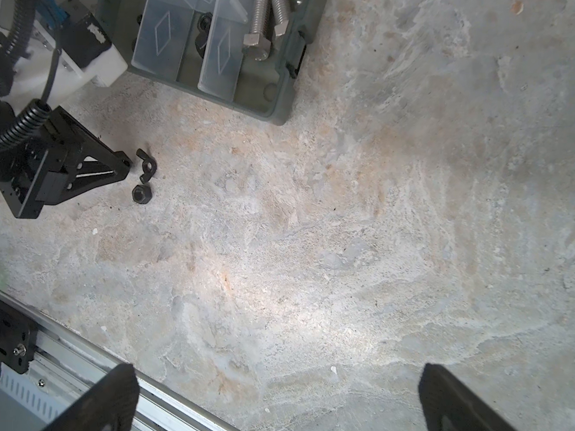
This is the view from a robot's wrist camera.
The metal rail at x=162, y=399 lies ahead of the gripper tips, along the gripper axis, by 148 mm.
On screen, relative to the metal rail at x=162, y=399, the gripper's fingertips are higher.
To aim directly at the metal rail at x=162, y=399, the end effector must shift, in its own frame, down.
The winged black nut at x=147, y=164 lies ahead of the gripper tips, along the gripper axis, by 248 mm.
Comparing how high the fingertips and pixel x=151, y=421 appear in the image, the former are higher.
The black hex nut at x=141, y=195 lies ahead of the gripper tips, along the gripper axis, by 236 mm.
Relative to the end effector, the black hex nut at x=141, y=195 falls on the left.
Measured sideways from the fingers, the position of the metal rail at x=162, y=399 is 127 mm to the left.
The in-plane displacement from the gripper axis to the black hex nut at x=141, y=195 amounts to 146 mm to the left and 40 mm down.
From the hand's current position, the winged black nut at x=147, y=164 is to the left.
